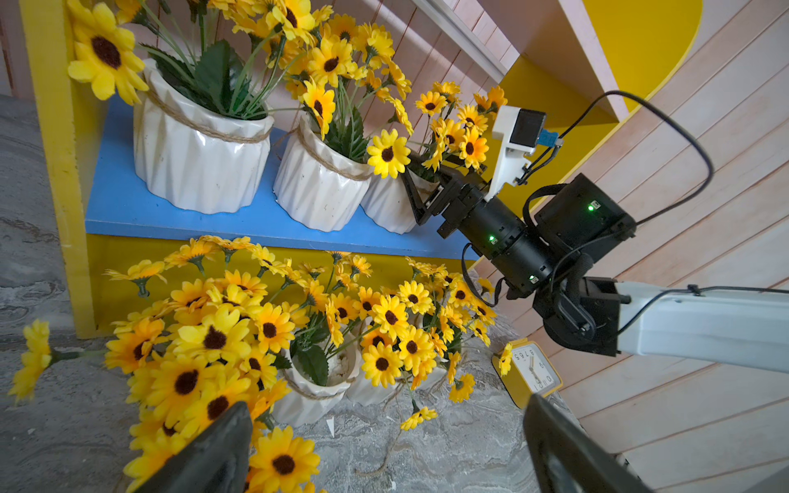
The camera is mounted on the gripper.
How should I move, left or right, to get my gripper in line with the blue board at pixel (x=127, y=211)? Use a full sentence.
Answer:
In this image, the blue board sits on the gripper's left.
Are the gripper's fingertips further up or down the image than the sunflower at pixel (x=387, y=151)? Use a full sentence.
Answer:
The gripper's fingertips are further down in the image.
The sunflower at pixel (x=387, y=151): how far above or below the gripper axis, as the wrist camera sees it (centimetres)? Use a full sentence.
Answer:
In the gripper's frame, the sunflower at pixel (x=387, y=151)'s up/down displacement from the approach line is 5 cm up.
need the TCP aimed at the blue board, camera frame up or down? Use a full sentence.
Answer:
Seen from the hand camera, aiming at the blue board calls for a shift up.
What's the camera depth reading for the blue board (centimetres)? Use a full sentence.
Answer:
The blue board sits 19 cm from the camera.
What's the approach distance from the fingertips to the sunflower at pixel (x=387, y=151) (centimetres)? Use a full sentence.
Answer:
In the pointing direction, the distance still to close between the jaws and the sunflower at pixel (x=387, y=151) is 19 cm.
